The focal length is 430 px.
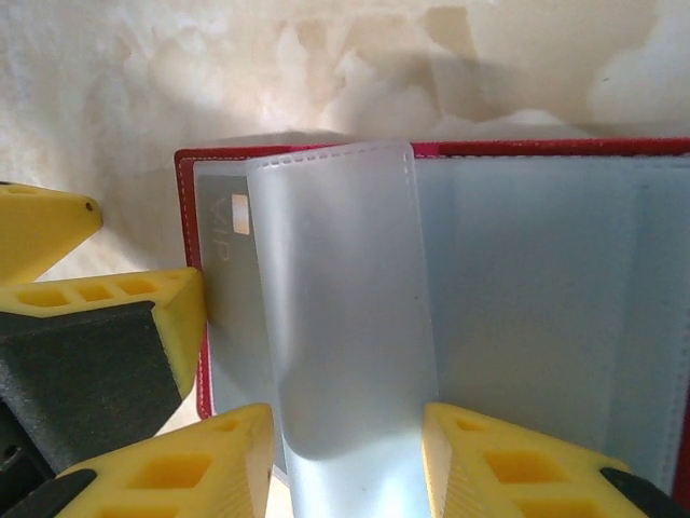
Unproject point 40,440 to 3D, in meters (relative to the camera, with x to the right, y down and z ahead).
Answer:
(-0.072, 0.042, 0.099)

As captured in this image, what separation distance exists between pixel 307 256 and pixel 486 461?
51mm

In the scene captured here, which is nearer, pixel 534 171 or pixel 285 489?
pixel 534 171

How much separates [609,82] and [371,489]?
9.6cm

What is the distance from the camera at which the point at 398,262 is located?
9.0 cm

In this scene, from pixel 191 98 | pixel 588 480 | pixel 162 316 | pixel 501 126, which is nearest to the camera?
pixel 588 480

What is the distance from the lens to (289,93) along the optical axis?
11.2 centimetres

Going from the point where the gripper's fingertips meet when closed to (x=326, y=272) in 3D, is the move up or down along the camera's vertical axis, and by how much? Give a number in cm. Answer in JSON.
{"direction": "up", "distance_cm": 3.3}

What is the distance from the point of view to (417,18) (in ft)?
0.28

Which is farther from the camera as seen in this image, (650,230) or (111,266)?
(111,266)

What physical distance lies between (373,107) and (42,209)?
0.16m

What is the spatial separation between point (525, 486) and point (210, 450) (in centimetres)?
4.9

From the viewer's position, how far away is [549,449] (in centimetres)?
6.9

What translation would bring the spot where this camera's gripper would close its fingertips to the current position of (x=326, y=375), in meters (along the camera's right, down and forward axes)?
(-0.005, -0.010, 0.002)

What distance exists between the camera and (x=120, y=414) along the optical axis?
0.11m

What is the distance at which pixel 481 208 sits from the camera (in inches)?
3.19

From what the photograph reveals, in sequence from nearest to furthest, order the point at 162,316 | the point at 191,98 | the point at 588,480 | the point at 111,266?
the point at 588,480 < the point at 162,316 < the point at 191,98 < the point at 111,266

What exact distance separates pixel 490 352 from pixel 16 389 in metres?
0.10

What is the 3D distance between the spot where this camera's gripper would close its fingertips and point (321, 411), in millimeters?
7

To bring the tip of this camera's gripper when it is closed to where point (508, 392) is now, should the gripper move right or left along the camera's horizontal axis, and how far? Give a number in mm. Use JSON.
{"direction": "right", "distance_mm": 33}

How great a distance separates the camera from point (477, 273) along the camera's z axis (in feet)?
0.28

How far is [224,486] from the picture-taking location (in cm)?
6.2

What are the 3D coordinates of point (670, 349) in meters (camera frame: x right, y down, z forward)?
(0.051, 0.014, 0.066)

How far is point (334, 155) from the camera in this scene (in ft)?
0.28

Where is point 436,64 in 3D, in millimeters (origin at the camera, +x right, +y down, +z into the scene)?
(19, -41, 87)

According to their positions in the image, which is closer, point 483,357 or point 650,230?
point 650,230

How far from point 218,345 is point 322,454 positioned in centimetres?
6.4
